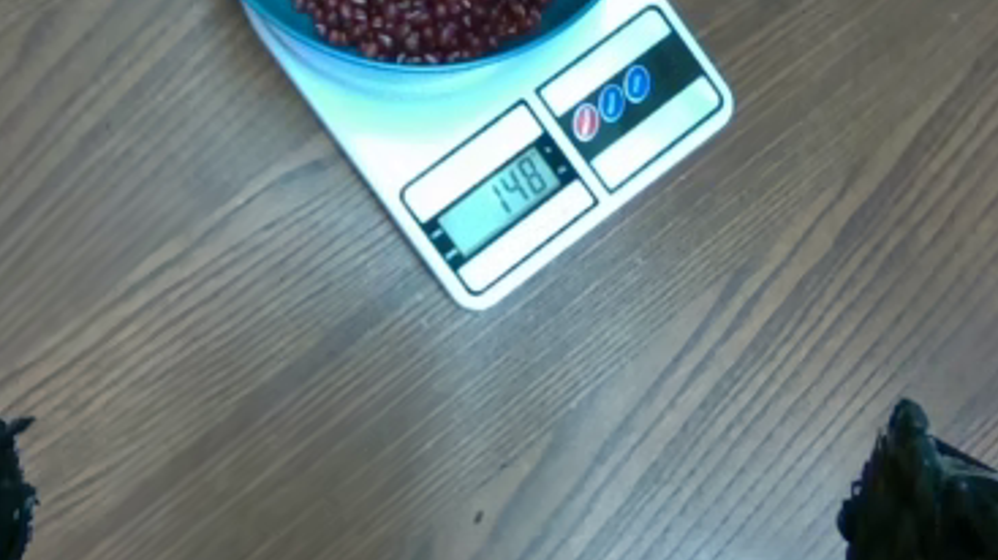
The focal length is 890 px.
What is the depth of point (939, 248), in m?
0.401
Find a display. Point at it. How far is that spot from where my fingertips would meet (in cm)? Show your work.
Where the fingertips would meet: pixel (448, 470), depth ≈ 9.5 cm
Display: pixel (518, 186), depth ≈ 37.6 cm
Ahead = object depth − fingertip depth = 37.6 − 9.5 = 28.1 cm
Right of the fingertips ≈ 2.6 cm
Down from the fingertips ≈ -2.2 cm
Distance = √(ahead² + right² + down²) = √(28.1² + 2.6² + (-2.2)²) = 28.3 cm
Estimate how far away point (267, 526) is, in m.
0.362
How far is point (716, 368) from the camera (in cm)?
38.5
